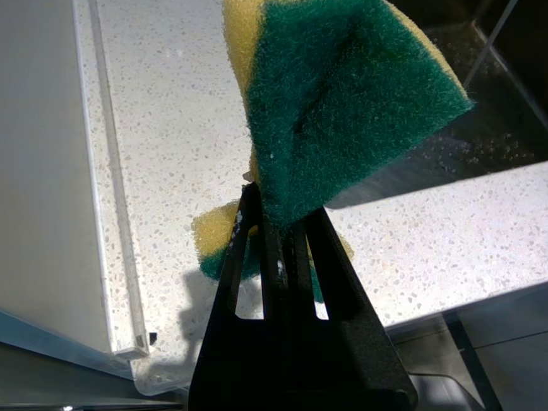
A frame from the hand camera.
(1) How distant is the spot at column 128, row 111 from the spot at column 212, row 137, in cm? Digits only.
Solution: 8
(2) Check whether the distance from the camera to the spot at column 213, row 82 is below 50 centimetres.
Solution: Yes
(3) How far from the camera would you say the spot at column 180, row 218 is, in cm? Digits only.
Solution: 33
